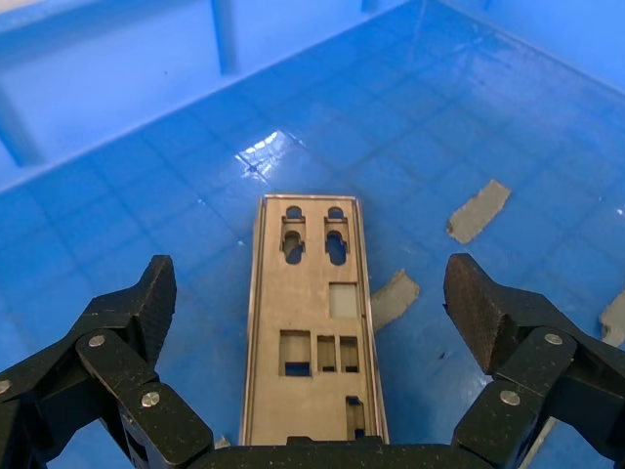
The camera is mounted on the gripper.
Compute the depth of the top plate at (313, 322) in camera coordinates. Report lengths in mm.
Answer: 157
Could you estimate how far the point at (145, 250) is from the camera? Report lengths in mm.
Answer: 179
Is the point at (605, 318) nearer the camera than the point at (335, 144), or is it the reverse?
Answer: point at (605, 318)
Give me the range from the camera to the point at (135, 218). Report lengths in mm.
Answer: 188
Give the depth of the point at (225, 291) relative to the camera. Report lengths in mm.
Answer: 172
